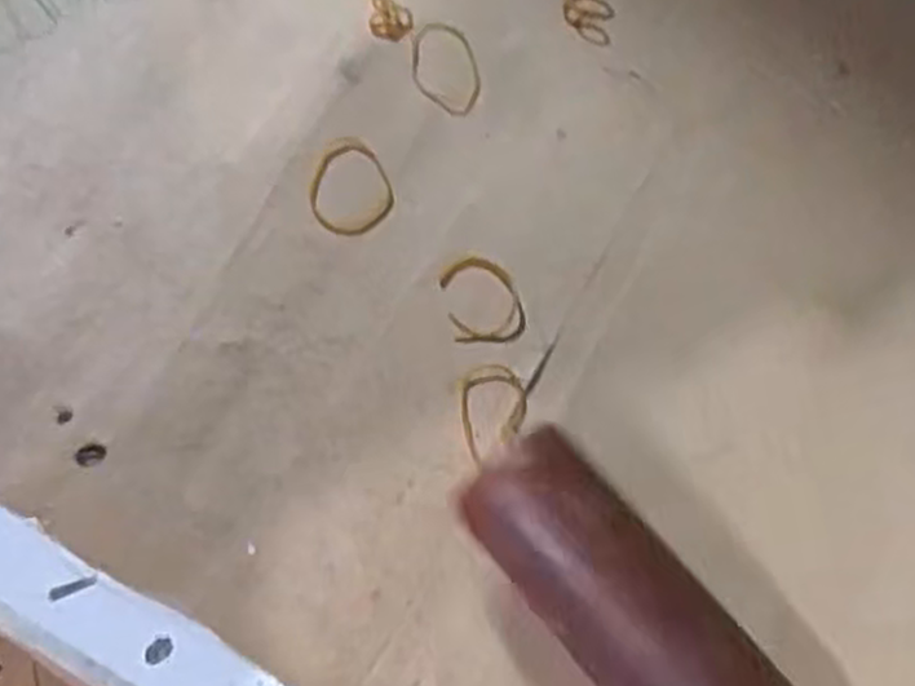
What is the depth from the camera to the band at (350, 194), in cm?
46.0
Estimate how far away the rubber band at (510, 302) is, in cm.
44.0
